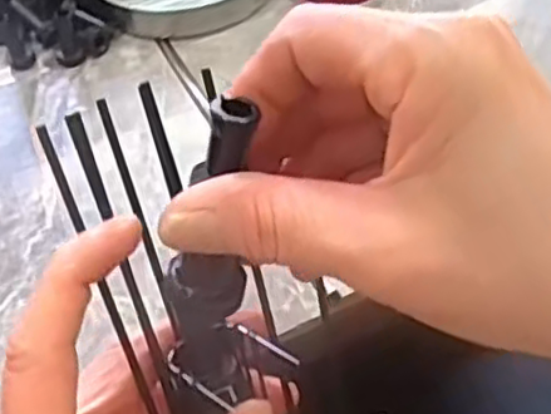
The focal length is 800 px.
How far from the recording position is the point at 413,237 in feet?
0.62

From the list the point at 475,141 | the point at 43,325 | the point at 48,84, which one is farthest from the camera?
the point at 48,84

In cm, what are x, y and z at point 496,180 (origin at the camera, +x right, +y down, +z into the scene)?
(5.1, -0.6, 18.1)

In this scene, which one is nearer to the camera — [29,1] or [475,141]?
[475,141]

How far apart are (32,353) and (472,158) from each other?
0.404 ft

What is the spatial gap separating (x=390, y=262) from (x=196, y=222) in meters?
0.05

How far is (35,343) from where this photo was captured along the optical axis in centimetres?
21.2

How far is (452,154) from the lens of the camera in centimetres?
18.3

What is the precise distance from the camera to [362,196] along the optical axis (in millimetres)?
197

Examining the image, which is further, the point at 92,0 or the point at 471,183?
the point at 92,0

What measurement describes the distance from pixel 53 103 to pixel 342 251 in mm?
348

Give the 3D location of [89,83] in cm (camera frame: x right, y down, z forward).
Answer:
(-12.0, -8.0, 51.3)

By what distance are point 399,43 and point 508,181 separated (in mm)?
41

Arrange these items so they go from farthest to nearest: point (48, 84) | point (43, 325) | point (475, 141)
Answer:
point (48, 84) > point (43, 325) > point (475, 141)

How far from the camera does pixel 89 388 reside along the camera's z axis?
24.8 centimetres

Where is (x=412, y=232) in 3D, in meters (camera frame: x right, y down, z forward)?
(0.032, 0.006, 0.189)

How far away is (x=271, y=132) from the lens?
8.90 inches

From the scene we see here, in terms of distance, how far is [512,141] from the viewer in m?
0.18

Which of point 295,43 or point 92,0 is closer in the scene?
point 295,43

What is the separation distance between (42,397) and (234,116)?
9.0 cm

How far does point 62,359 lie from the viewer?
21.7 cm

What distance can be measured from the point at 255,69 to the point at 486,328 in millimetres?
88

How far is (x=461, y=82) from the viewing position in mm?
179
